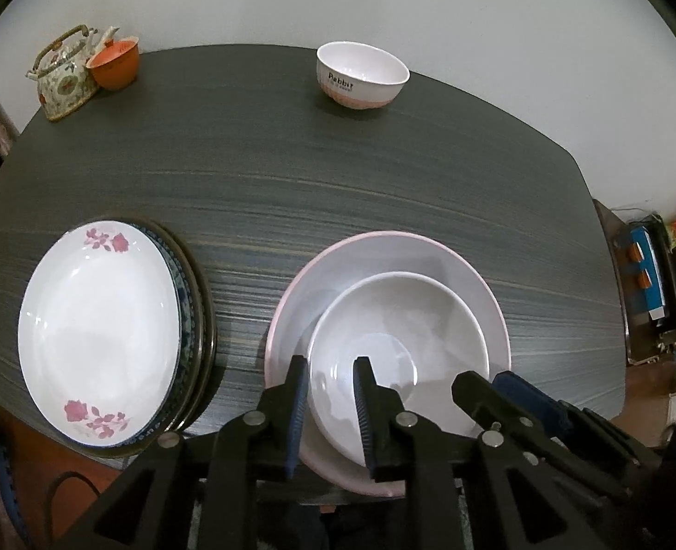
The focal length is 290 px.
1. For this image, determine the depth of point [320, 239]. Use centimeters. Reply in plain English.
The distance between the camera and point [320, 239] comes out to 25.7 centimetres.
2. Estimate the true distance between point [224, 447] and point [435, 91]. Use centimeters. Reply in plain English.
The distance from point [224, 447] to point [435, 91] is 53.2 centimetres.
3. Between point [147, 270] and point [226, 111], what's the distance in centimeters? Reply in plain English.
Straight-line distance, point [147, 270] to point [226, 111]: 22.2 centimetres.
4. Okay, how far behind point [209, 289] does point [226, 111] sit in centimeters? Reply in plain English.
The front-to-back separation from point [209, 289] back to point [226, 111] is 8.0 centimetres.
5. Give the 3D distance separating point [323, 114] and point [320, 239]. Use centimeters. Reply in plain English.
In the real scene, point [323, 114] and point [320, 239] are separated by 17.6 centimetres, point to point.
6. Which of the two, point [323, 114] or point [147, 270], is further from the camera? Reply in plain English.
Between point [147, 270] and point [323, 114], the one that lies farther from the camera is point [323, 114].
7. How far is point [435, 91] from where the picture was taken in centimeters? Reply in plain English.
The camera is separated from point [435, 91] by 39.7 centimetres.
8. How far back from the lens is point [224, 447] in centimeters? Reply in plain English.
Seen from the camera, point [224, 447] lies at a depth of 6.1 centimetres.
